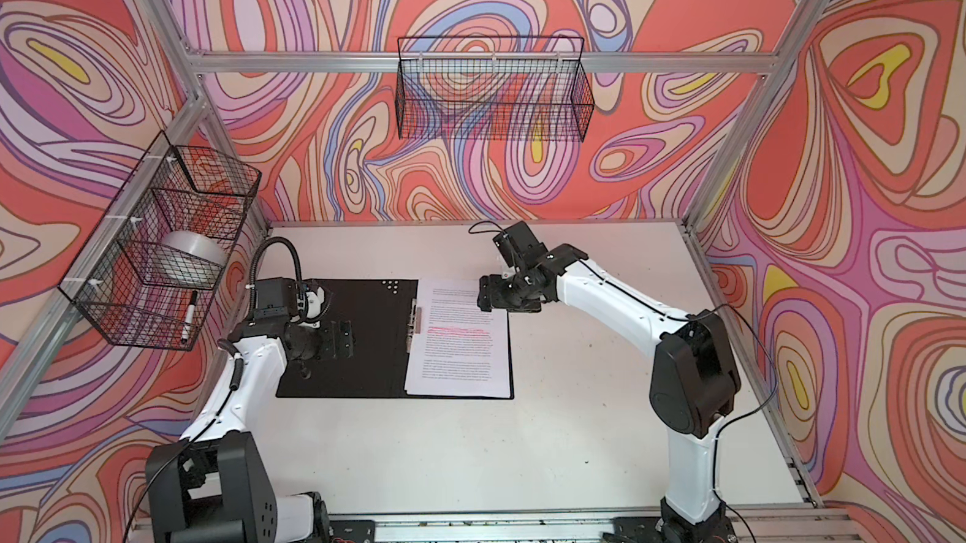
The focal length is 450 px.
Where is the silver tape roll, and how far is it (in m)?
(195, 258), 0.713 m
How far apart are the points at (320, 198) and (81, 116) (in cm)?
57.5
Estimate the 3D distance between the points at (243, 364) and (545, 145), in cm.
85.8
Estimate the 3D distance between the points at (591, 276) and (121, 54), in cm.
85.4
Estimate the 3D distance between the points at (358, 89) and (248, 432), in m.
0.781
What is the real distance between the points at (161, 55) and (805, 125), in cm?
125.0
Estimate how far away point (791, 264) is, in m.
0.909
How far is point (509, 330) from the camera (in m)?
1.018
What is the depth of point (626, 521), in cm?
76.8
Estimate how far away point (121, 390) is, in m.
0.750
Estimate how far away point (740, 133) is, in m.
1.050
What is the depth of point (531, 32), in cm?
91.3
